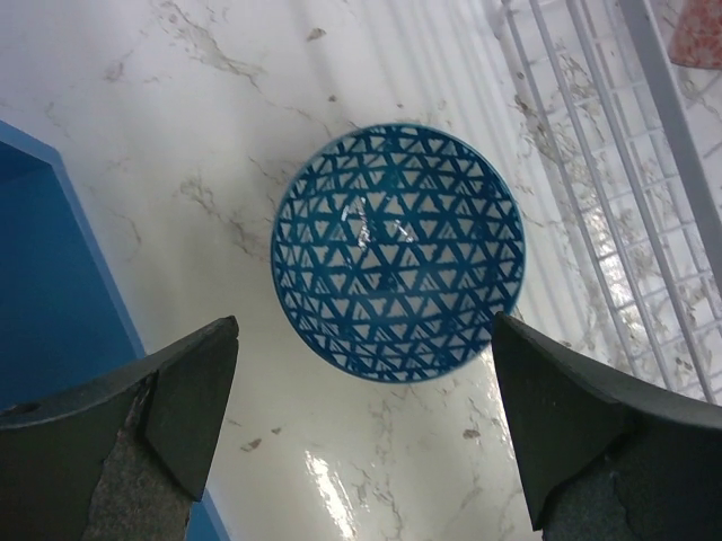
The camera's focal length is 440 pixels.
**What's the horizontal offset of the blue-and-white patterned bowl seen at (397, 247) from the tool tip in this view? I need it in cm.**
Probably 1.9 centimeters right.

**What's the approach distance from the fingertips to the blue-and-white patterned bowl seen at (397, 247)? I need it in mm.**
It's 87 millimeters.

